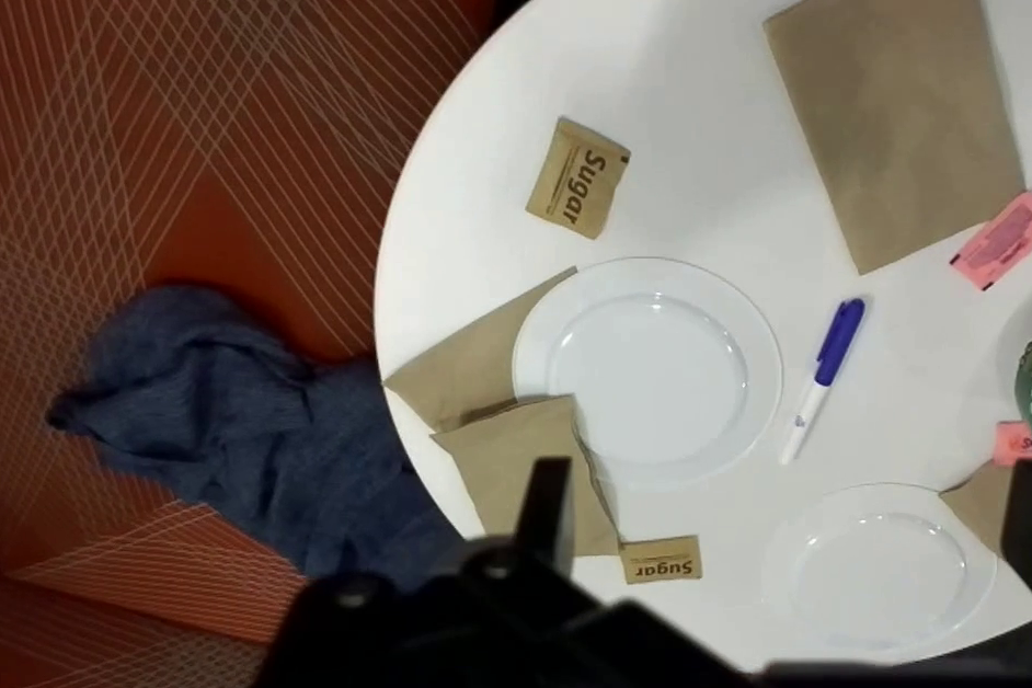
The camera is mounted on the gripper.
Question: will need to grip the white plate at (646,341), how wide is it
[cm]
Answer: 18.4 cm

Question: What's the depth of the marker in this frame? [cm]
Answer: 52.2 cm

